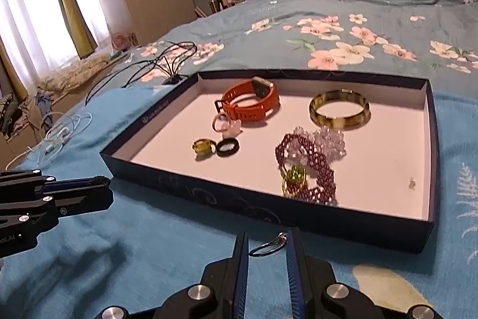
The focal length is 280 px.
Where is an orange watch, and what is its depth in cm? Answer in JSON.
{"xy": [265, 89], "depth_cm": 31.1}
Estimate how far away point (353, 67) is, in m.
0.491
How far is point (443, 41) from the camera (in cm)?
67.1
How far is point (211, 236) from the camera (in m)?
0.194
